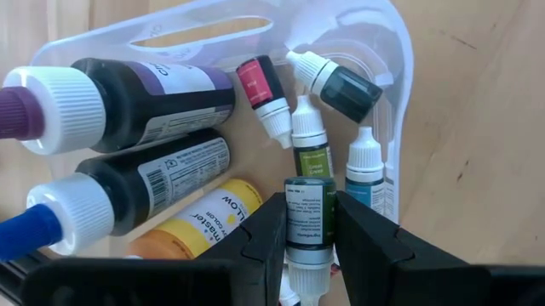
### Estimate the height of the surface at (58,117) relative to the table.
~9.9 centimetres

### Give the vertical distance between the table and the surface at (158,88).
~6.3 centimetres

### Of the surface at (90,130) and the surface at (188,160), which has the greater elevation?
the surface at (90,130)

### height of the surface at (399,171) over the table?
~0.0 centimetres

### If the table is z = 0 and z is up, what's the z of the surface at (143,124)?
~7.4 centimetres

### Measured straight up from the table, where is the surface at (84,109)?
~9.3 centimetres

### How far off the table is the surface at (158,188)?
~6.6 centimetres

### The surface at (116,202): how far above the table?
~8.4 centimetres

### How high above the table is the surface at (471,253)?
~0.0 centimetres

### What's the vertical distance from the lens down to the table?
~15.1 centimetres

